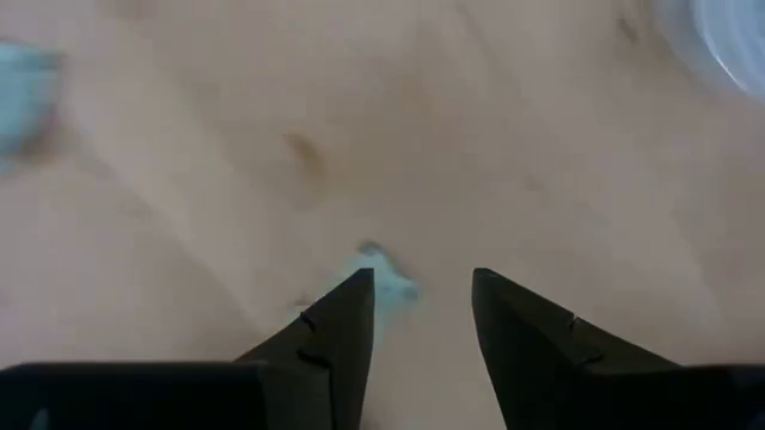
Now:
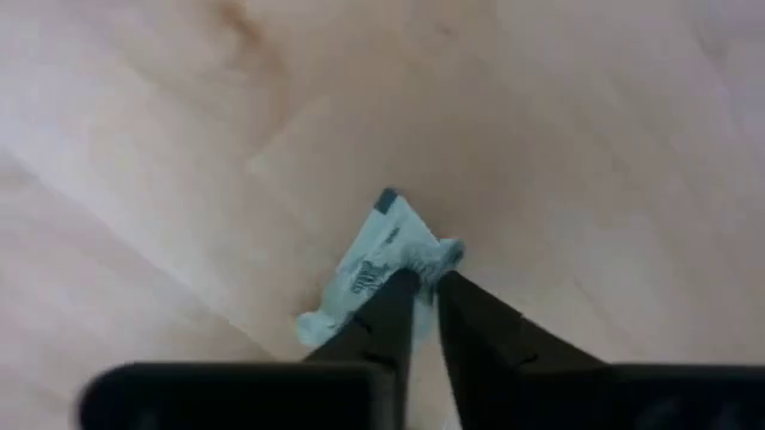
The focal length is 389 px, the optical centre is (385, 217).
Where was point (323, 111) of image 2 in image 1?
[344, 175]
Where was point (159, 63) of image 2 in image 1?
[266, 141]
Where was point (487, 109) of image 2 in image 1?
[423, 183]
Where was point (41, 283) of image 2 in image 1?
[141, 256]
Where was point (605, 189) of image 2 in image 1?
[478, 229]
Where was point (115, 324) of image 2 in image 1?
[181, 289]
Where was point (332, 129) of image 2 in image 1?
[348, 184]
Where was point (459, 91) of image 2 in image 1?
[411, 174]
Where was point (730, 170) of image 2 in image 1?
[533, 225]
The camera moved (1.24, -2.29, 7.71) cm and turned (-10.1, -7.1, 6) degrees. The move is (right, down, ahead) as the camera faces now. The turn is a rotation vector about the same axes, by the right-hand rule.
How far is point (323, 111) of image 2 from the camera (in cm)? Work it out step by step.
Same point in image 1: (344, 175)
Lens distortion: small
Without the rotation = (344, 175) rotated by (10.1, 7.1, -6) degrees = (384, 106)
Parallax in x = 384 - 323 = 61 px
Pixels from centre = 384 - 385 = -1 px
Depth = (focal length * move right - pixels from centre * move ahead) / parallax = (389 * 1.24 - (-1) * 7.71) / 61 = (482.36 - (-7.71)) / 61 = 490.07 / 61 = 8.0 cm
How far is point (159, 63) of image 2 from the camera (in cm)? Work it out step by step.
Same point in image 1: (266, 141)
Lens distortion: small
Without the rotation = (266, 141) rotated by (10.1, 7.1, -6) degrees = (302, 81)
Parallax in x = 302 - 159 = 143 px
Pixels from centre = 302 - 385 = -83 px
Depth = (focal length * move right - pixels from centre * move ahead) / parallax = (389 * 1.24 - (-83) * 7.71) / 143 = (482.36 - (-639.93)) / 143 = 1122.29 / 143 = 7.8 cm
